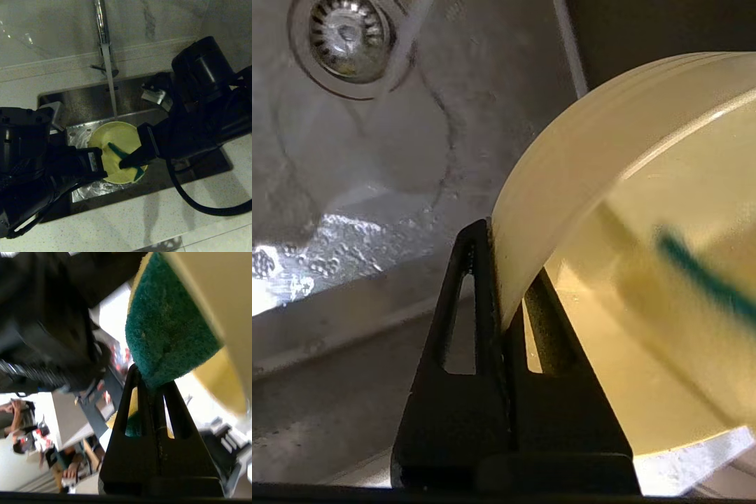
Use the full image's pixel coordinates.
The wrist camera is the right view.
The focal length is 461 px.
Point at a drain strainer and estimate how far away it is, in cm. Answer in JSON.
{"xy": [347, 31], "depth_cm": 43.6}
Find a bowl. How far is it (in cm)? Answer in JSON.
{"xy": [687, 346], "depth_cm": 16.7}
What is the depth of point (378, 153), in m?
0.455
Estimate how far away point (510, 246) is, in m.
0.107
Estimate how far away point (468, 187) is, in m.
0.494
